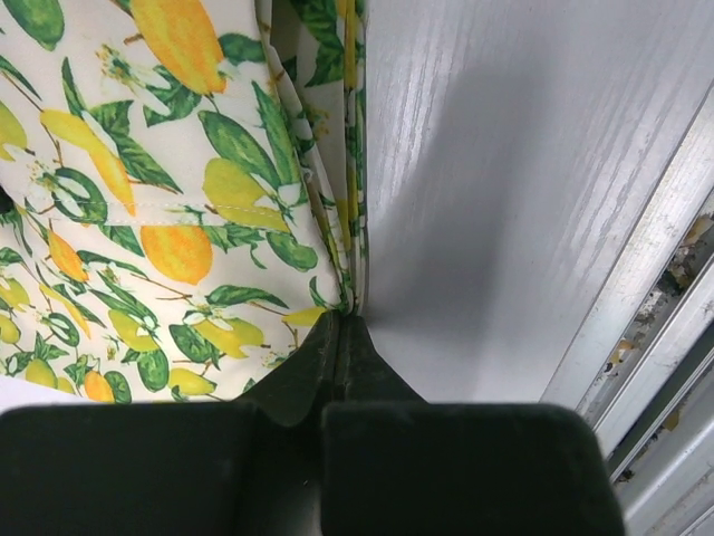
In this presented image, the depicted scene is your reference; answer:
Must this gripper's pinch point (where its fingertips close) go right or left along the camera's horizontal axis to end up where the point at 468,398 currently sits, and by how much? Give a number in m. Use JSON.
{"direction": "right", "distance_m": 0.044}

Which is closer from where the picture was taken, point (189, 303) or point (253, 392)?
point (253, 392)

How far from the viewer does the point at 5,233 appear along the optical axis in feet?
0.591

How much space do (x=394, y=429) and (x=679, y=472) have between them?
15.7 centimetres

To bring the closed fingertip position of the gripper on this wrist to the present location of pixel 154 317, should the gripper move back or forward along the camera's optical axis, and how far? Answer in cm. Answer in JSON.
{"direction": "forward", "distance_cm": 2.3}

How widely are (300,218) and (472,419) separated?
0.322 feet

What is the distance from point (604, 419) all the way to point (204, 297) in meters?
0.146

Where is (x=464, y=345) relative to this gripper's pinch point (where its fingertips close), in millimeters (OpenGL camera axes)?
(40, -7, 5)

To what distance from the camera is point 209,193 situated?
0.130 m

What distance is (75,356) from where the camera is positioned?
0.685 ft

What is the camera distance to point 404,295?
0.143 m

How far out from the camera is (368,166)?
0.124 meters

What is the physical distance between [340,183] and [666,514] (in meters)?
0.159

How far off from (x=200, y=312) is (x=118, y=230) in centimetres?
3.9

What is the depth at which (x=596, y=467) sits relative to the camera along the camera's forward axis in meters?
0.031

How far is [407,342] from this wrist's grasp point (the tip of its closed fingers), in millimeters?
24

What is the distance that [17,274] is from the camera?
192 mm

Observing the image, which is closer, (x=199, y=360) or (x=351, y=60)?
(x=351, y=60)

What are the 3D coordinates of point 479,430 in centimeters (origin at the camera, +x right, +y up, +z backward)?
(0.9, -1.2, -3.3)

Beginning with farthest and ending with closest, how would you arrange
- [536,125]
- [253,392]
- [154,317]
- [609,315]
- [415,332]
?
1. [154,317]
2. [415,332]
3. [609,315]
4. [536,125]
5. [253,392]

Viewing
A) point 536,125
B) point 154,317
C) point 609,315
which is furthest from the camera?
point 154,317

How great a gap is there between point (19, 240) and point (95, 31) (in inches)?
4.35

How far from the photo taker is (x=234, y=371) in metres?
0.175

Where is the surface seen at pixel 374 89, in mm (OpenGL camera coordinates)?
(4, 48, -113)

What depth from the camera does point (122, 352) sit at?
193 millimetres

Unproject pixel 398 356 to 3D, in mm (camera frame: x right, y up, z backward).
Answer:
(14, -30, -157)

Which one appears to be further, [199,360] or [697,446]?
[199,360]
